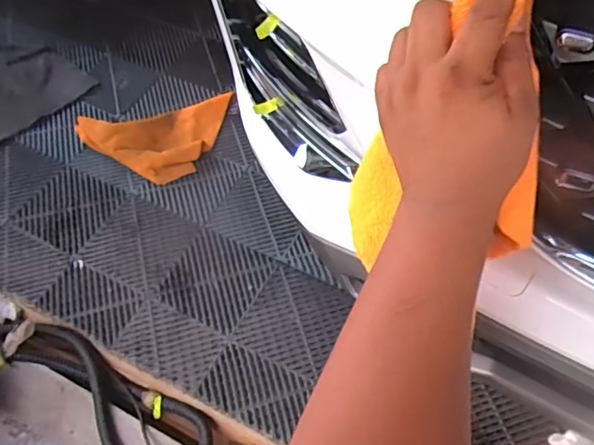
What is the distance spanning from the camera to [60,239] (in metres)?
1.236

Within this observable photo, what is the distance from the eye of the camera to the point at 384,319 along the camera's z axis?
1.057 ft

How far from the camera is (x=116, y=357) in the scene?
3.520 feet

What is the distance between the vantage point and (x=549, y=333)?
577mm

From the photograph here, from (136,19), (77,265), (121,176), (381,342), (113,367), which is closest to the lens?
(381,342)

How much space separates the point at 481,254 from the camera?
0.334 m

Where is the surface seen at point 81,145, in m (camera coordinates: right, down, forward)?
(-0.556, -0.200, 1.394)

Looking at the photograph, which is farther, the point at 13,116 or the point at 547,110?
the point at 13,116

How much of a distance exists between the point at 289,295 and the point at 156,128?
0.589 m

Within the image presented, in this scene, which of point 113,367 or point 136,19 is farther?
point 136,19

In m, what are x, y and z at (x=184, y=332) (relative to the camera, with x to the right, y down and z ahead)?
(-0.228, 0.221, 1.091)

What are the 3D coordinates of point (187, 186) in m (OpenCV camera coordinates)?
(-0.266, -0.087, 1.309)

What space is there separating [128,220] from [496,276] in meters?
0.893

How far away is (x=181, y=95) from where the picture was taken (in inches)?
59.75

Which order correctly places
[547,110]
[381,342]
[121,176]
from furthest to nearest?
1. [121,176]
2. [547,110]
3. [381,342]

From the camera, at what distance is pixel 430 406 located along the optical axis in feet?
1.006

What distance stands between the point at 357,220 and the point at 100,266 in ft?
2.728

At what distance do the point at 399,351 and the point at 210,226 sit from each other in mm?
955

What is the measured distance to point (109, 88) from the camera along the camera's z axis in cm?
150.0

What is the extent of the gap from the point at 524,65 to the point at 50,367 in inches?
40.29

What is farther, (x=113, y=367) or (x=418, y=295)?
(x=113, y=367)

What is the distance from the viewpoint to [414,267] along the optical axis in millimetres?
328

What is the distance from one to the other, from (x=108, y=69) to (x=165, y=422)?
1023 millimetres
